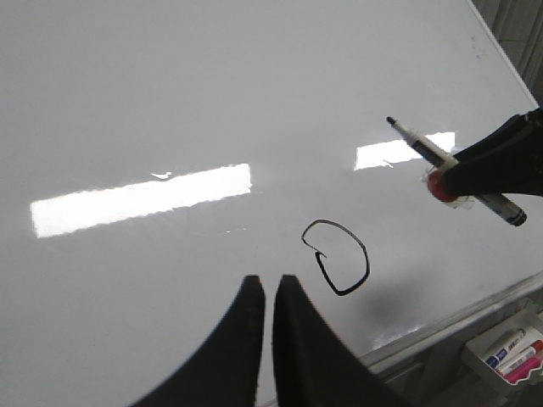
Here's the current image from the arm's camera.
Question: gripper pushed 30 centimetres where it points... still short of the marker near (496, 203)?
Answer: nope

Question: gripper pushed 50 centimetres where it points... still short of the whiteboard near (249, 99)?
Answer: nope

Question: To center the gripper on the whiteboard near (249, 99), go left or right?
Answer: Left.

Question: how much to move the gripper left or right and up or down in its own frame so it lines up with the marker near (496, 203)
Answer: Go 18.4 centimetres to the right and 6.0 centimetres down.

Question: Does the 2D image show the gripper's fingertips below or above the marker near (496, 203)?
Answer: In the 2D image, the gripper's fingertips are below the marker near (496, 203).

